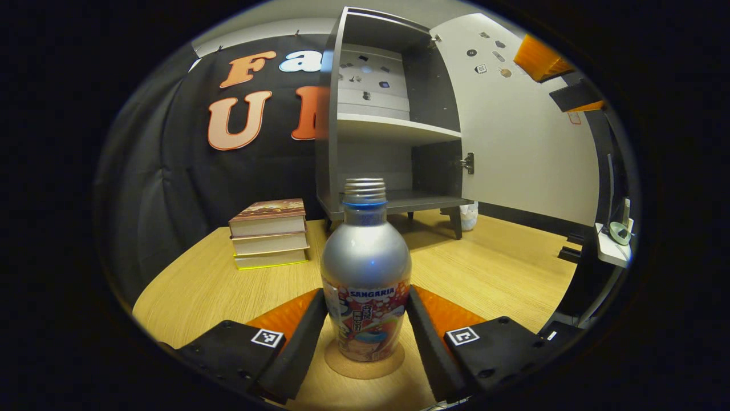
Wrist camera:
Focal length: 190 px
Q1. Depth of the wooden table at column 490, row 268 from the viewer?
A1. 32.1 cm

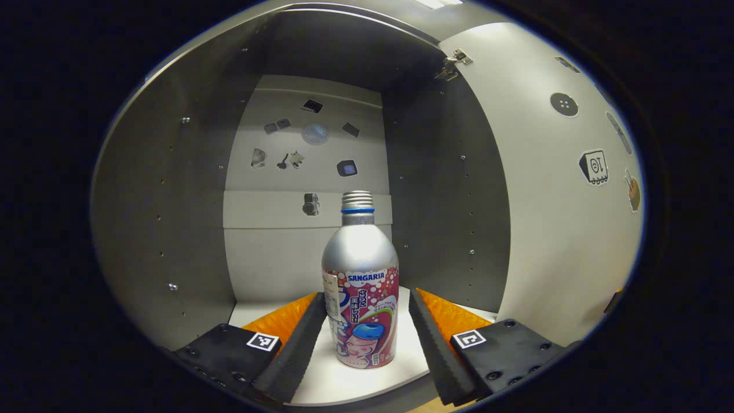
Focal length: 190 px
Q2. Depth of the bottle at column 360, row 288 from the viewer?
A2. 11.5 cm

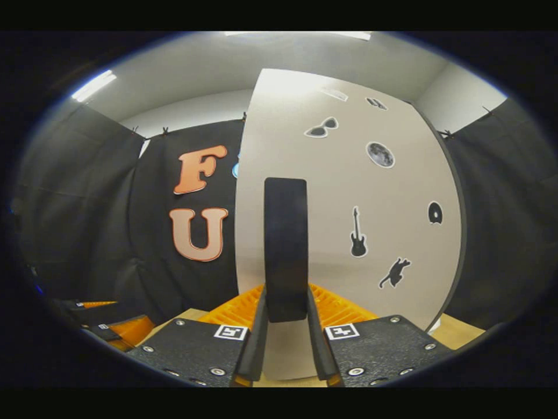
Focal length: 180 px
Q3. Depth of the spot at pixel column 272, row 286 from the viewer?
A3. 12.4 cm

